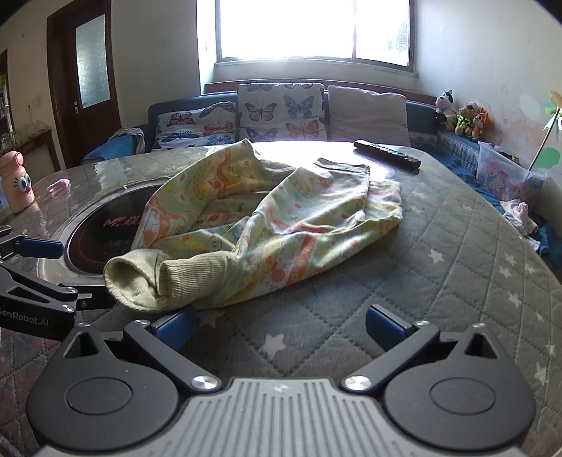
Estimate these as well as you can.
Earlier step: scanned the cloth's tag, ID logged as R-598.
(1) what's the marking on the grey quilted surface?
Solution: It has pale star shapes scattered over it.
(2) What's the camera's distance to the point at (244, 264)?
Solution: 213 millimeters.
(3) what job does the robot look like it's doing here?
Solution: It looks like it's handling or folding the patterned cloth on the grey surface.
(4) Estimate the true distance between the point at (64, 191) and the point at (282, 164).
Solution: 525 millimeters.
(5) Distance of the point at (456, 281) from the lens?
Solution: 224 millimeters.
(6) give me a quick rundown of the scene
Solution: A patterned cloth is lying partly bunched up on a grey quilted surface, with black gripper hardware in the foreground. Behind it are cushions, a black remote-like object and a few plush toys. There's a bright window at the back and a dark door on the left.
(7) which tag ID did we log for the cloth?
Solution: The logged tag ID was R-598.
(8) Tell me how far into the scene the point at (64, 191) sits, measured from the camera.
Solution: 449 millimeters.
